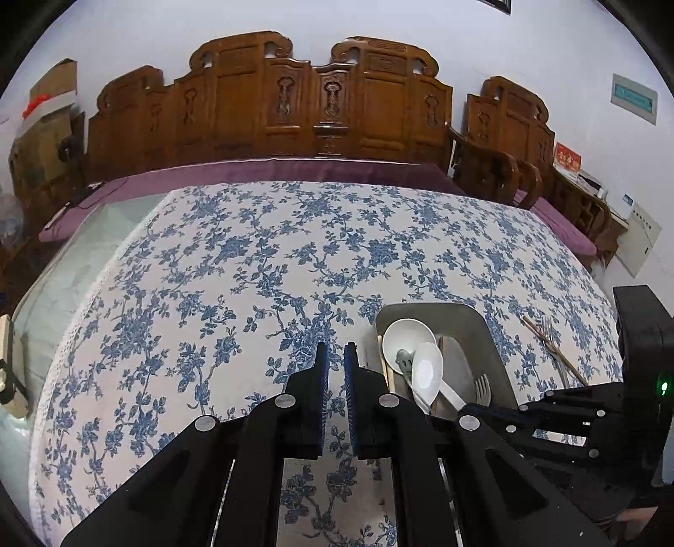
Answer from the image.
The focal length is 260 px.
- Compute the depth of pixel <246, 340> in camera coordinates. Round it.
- 0.27 m
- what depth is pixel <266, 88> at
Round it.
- 0.91 m
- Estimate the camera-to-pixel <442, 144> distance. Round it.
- 1.09 m
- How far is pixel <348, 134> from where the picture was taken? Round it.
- 1.06 m
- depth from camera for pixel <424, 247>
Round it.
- 0.42 m
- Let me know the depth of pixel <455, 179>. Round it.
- 1.01 m
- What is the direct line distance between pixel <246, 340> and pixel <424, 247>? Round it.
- 0.31 m
